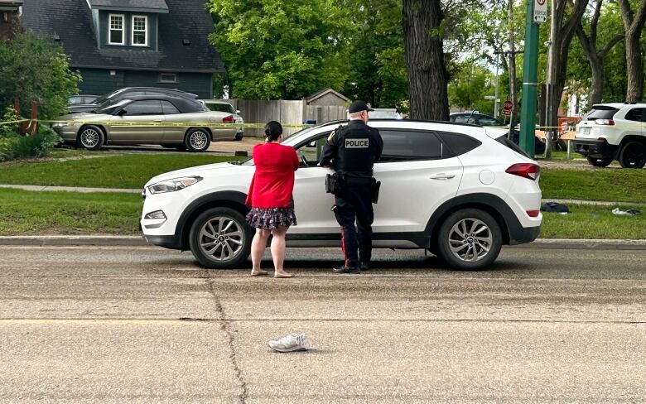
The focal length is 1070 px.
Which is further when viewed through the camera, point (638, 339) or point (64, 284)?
point (64, 284)

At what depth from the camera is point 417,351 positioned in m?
7.71

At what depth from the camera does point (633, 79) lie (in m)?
39.7

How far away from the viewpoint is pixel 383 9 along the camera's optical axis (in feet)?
76.8

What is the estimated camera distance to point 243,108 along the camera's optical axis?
56.6 metres

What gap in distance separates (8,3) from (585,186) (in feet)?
68.9

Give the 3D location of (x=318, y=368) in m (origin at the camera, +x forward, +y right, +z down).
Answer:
(7.15, -0.03, 1.11)

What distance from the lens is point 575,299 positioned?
1020cm

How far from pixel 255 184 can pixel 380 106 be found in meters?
59.3

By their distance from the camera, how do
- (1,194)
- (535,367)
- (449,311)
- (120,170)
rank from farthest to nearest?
1. (120,170)
2. (1,194)
3. (449,311)
4. (535,367)

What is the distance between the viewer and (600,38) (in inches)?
2825

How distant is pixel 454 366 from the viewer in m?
7.27

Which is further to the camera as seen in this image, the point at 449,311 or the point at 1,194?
the point at 1,194

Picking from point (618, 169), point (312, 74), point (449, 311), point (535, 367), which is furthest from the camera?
point (312, 74)

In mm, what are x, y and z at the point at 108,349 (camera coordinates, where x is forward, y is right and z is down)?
(7574, -1518, 1044)

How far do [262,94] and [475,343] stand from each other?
4929 centimetres

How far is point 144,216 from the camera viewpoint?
39.0 ft

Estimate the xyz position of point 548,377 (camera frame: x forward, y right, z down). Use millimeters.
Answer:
(6988, 1471, 1147)

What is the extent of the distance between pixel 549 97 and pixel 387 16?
18.8 m

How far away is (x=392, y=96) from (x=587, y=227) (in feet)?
177

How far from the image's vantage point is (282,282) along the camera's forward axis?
10922mm

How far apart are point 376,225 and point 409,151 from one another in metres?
0.93

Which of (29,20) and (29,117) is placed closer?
(29,117)
